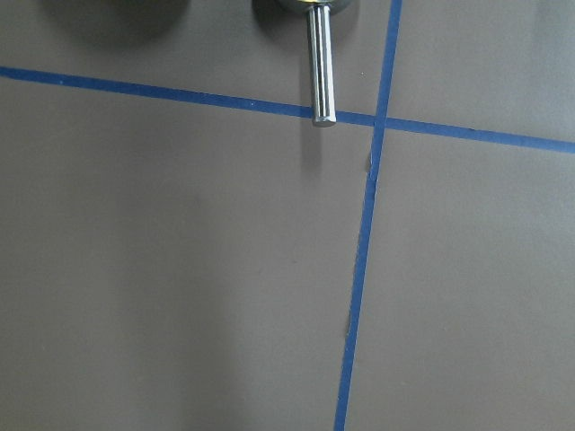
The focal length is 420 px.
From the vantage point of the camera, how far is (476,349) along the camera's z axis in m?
0.398

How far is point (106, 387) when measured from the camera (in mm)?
382

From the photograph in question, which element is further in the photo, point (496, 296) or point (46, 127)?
point (496, 296)

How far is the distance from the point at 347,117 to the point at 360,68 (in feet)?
0.149

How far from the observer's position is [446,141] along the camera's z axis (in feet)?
1.267

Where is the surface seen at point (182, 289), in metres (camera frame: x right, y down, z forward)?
(-0.097, 0.069, 0.381)

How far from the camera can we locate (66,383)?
1.245 ft

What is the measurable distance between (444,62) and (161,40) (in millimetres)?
257

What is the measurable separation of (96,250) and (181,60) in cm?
18.7

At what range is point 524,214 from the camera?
0.394 m

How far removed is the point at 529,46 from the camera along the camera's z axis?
38.6 cm

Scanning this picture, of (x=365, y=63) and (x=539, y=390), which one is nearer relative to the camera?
(x=365, y=63)

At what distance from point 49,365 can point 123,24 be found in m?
0.315

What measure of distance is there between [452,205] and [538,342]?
160 mm

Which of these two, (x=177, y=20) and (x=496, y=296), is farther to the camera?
(x=496, y=296)

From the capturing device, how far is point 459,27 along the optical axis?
38.2 cm

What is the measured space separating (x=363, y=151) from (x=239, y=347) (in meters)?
0.215

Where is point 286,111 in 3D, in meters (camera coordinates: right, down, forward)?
(-0.002, -0.093, 0.377)

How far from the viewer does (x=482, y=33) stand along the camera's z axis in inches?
15.08

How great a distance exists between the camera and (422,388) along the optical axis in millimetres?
397

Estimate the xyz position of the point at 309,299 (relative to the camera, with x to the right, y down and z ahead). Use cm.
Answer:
(1.9, 8.0, 38.7)
